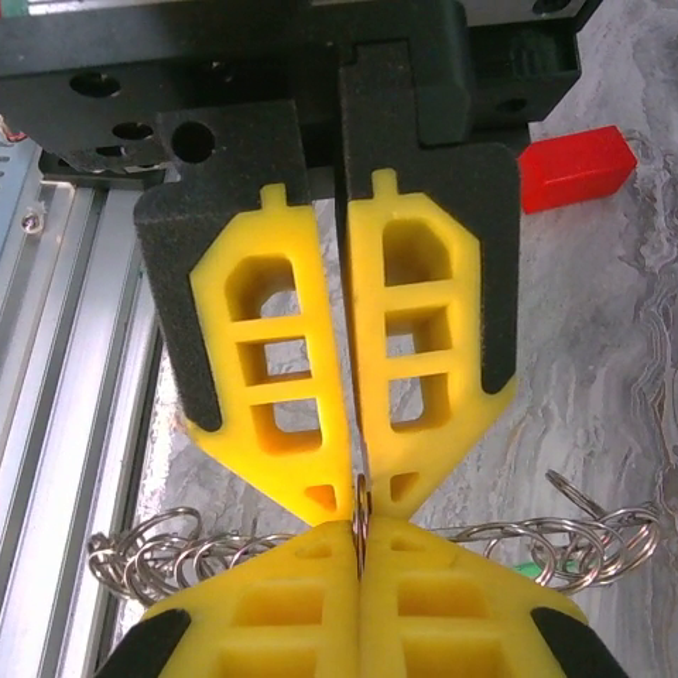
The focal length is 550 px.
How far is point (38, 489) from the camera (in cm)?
25.7
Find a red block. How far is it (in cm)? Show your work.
Position in the image: (578, 163)
Edges: (567, 135), (583, 201)
Size in the image = sqrt((583 - 567)**2 + (201 - 135)**2) = 68 px
Actual size ~ 3.9 cm
Depth = focal length * actual size / size in the image = 550 * 3.9 / 68 = 31.5 cm
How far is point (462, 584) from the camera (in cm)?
7.1
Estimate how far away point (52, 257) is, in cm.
30.3
